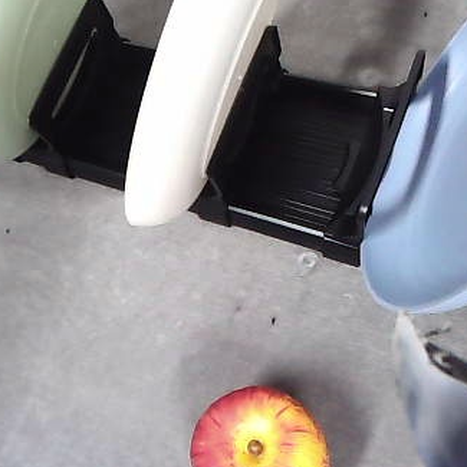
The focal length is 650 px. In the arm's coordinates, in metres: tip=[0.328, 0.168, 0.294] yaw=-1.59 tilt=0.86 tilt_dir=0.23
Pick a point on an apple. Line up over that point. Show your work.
Apple: pixel (262, 459)
Where the gripper would land: (292, 457)
Error right in the image ≈ -0.016 m
Error up in the image ≈ 0.000 m
Image right, in the arm's axes = (cos(yaw), sin(yaw)) = (cos(-1.59), sin(-1.59)) = (-0.019, -1.000)
Image up, in the arm's axes = (-sin(yaw), cos(yaw)) = (1.000, -0.019)
Move = error right · image right + error up · image up = -0.016 · (-0.019, -1.000) + 0.000 · (1.000, -0.019) = (0.000, 0.016) m
Target = tip + move = (0.328, 0.168) + (0.000, 0.016) = (0.328, 0.184) m
Distance to move = √(0.000² + 0.016²) = 0.016 m
Lined up to begin with (within 0.02 m)? 0.016 < 0.02, so yes
